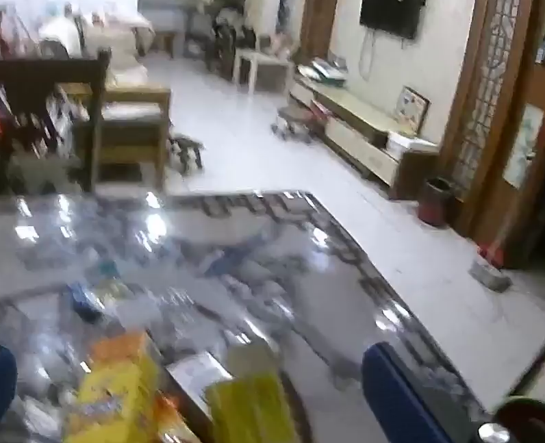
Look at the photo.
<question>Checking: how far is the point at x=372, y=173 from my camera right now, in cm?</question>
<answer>325.0 cm</answer>
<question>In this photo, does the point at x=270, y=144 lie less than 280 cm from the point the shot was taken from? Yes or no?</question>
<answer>no</answer>
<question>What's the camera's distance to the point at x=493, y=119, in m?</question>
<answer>2.313 m</answer>
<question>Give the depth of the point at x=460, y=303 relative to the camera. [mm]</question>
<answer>2205 mm</answer>
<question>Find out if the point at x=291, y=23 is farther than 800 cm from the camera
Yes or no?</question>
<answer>no</answer>
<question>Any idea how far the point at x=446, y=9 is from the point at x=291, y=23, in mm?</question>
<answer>2465 mm</answer>
